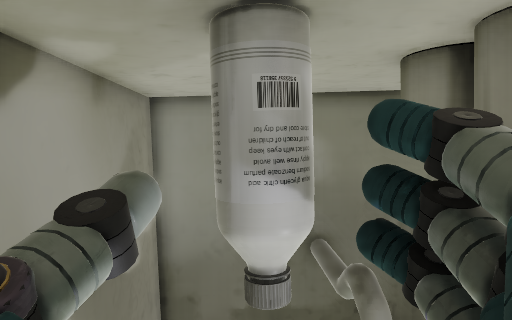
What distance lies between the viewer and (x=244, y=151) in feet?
0.74

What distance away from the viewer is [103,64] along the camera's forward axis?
0.38 meters

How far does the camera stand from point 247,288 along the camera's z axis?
0.840ft

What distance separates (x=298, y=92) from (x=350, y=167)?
518mm

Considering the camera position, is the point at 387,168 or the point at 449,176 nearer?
the point at 449,176

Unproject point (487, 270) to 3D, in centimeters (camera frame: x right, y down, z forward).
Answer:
(8.2, 3.9, 12.8)

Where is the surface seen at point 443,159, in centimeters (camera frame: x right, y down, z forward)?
(7.5, 0.0, 14.5)

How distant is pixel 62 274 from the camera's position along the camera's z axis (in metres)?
0.13

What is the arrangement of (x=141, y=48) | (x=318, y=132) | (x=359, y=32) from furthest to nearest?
(x=318, y=132) → (x=141, y=48) → (x=359, y=32)

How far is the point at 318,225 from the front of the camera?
28.44 inches

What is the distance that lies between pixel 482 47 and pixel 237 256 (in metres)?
0.57

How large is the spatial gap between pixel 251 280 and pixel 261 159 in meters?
0.09

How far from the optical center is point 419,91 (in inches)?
14.62

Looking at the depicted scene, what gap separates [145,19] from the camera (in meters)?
0.25

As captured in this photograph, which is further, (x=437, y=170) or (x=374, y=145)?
(x=374, y=145)

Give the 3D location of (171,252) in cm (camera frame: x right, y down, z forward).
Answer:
(-16.6, 18.2, 71.2)

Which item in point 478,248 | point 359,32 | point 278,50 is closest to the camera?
point 478,248

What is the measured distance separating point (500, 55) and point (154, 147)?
0.58m

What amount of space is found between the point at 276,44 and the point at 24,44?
0.21m

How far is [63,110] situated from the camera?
0.35 m

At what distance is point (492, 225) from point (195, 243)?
0.62 meters

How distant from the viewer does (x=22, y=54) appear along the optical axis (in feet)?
0.94

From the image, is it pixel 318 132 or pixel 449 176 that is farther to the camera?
pixel 318 132
